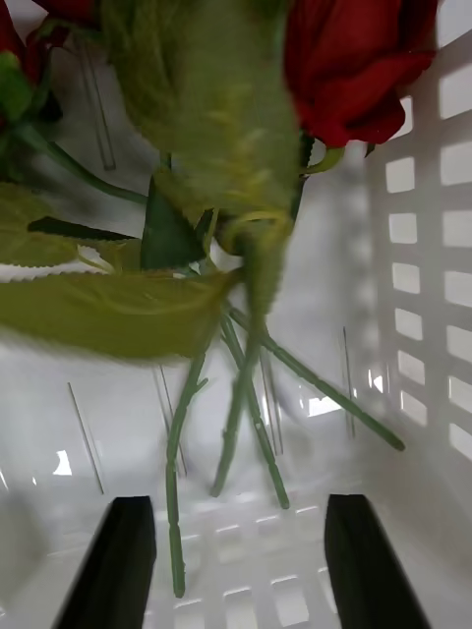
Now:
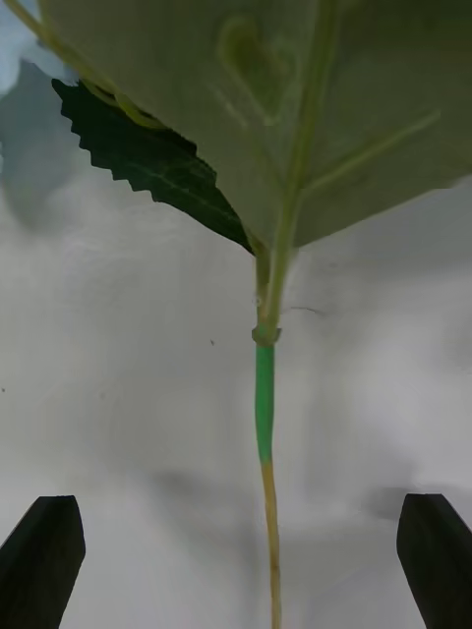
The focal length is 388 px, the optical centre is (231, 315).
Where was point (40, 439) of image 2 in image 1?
out of view
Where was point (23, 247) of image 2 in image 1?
out of view
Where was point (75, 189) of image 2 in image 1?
out of view
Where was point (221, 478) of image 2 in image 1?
out of view
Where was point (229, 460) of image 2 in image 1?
out of view
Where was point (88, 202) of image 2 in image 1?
out of view
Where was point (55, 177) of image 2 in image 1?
out of view
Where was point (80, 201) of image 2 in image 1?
out of view
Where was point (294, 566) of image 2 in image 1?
out of view
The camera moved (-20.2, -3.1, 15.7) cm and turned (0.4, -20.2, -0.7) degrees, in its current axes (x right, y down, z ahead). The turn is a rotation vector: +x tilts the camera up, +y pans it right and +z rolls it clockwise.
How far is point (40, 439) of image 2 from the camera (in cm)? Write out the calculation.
Match in image 1: out of view, so can't triangulate
Depth ≈ 13.1 cm
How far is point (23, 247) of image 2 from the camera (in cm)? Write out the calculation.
Match in image 1: out of view, so can't triangulate
Depth ≈ 11.5 cm
